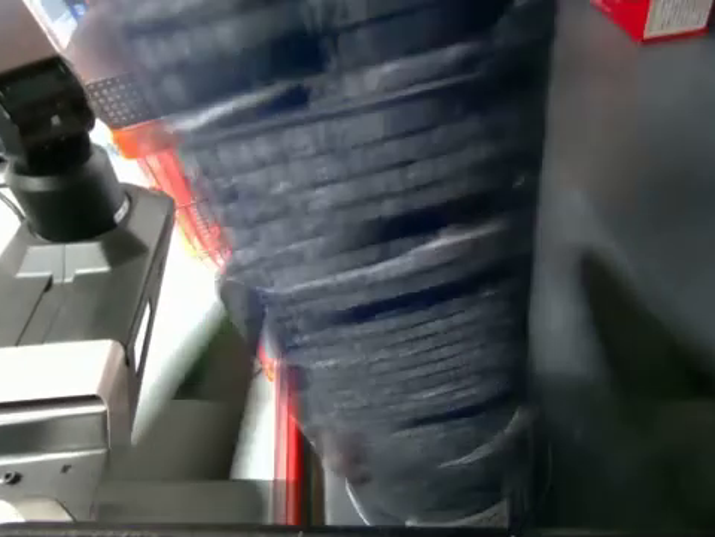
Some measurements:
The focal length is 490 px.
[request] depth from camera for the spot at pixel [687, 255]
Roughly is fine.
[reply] About 25 cm.
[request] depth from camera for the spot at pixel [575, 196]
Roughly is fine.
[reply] About 30 cm.
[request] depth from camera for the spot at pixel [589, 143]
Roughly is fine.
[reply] About 33 cm.
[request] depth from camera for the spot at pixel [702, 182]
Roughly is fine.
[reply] About 28 cm.
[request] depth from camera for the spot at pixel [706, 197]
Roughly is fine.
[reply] About 27 cm.
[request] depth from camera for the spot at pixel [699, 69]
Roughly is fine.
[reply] About 36 cm.
